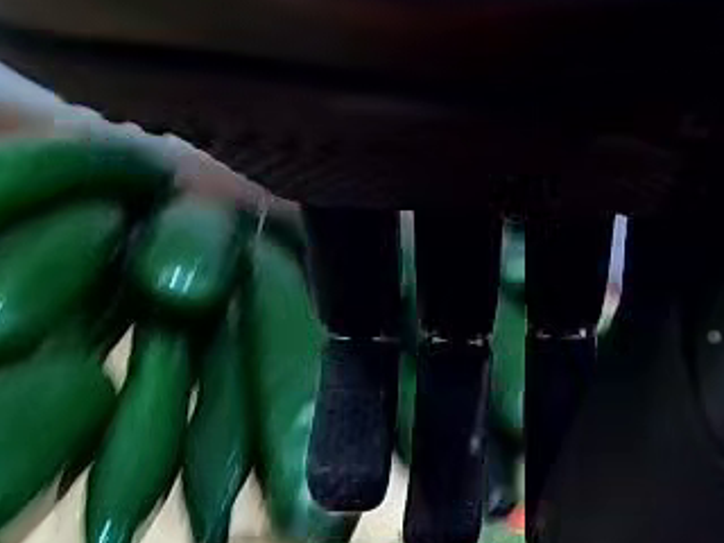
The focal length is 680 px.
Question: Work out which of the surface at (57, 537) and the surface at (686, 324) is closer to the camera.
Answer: The surface at (686, 324)

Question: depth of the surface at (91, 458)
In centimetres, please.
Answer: 30.4 centimetres

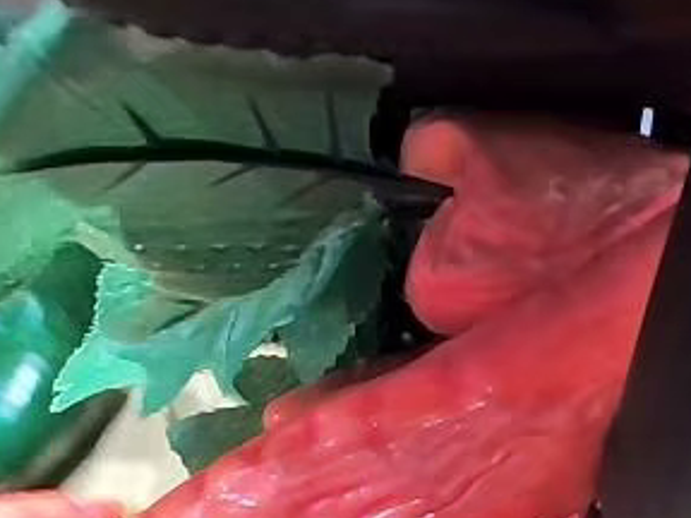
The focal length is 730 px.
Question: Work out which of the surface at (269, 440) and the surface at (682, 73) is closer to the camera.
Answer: The surface at (682, 73)

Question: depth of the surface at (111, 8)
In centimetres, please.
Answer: 7.4 centimetres

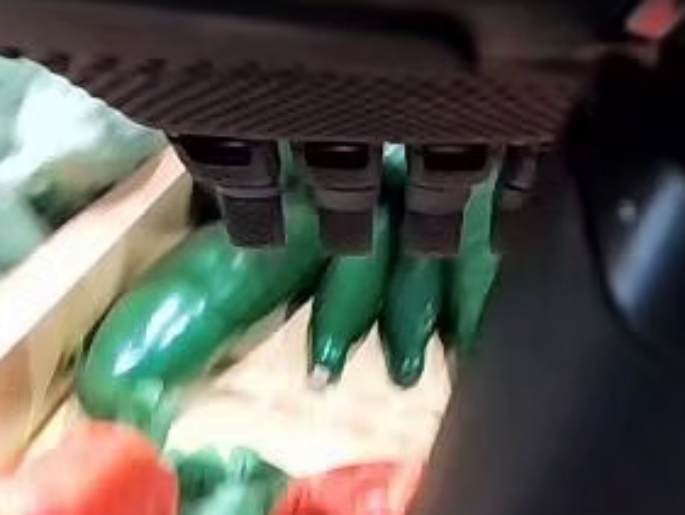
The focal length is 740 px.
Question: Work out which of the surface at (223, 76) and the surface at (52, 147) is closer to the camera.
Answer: The surface at (223, 76)

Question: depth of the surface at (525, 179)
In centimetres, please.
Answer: 11.5 centimetres

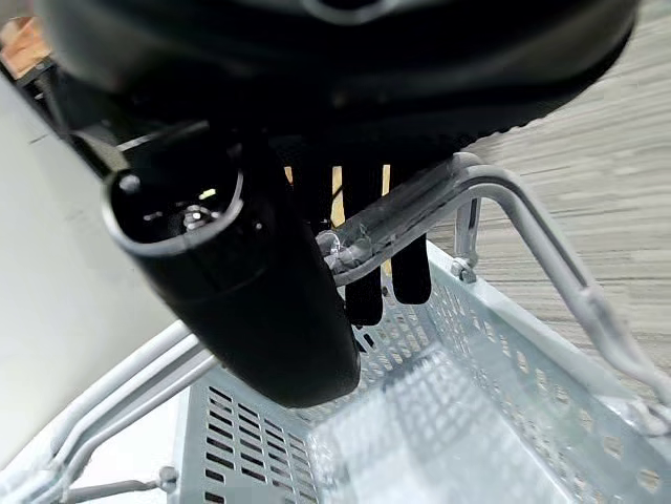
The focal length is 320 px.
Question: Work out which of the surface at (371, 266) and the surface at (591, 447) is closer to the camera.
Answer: The surface at (371, 266)

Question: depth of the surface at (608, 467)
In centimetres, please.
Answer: 16.3 centimetres

